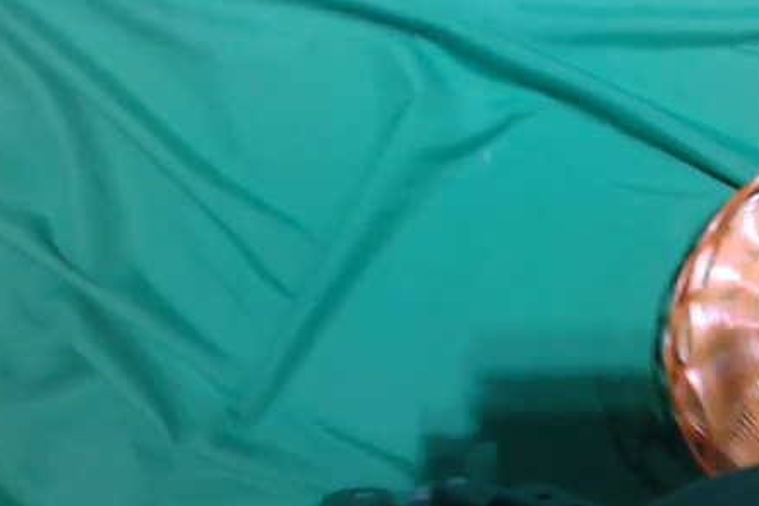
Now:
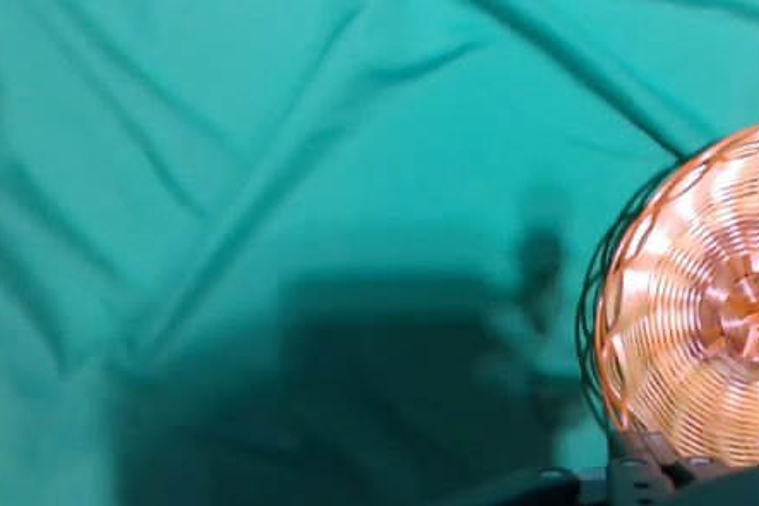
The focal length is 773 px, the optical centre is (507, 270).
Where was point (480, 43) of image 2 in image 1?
[525, 114]
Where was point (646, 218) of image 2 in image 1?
[705, 249]
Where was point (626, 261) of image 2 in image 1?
[691, 295]
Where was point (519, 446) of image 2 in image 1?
[612, 497]
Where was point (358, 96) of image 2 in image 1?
[417, 171]
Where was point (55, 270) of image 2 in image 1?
[170, 358]
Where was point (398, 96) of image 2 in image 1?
[453, 166]
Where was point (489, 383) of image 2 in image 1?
[572, 433]
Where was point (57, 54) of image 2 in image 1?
[160, 170]
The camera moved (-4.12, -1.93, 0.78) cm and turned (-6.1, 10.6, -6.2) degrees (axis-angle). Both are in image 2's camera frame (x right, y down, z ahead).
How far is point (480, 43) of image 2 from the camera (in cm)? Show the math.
In image 1: (525, 114)
Lens distortion: small
Corrected for the turn = (525, 114) rotated by (6.1, -10.6, 6.2) degrees = (402, 19)
Shift in x = 402 - 480 = -78 px
Pixels from centre = 402 - 507 = -105 px
Depth = (focal length * move right - pixels from centre * move ahead) / shift = (773 * (-4.12) - (-105) * 0.78) / (-78) = (-3184.76 - (-81.9)) / (-78) = -3102.86 / (-78) = 39.8 cm
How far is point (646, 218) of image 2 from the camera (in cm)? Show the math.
In image 1: (705, 249)
Lens distortion: small
Corrected for the turn = (705, 249) rotated by (6.1, -10.6, 6.2) degrees = (564, 181)
Shift in x = 564 - 646 = -82 px
Pixels from centre = 564 - 507 = 57 px
Depth = (focal length * move right - pixels from centre * move ahead) / shift = (773 * (-4.12) - 57 * 0.78) / (-82) = (-3184.76 - 44.46) / (-82) = -3229.22 / (-82) = 39.4 cm
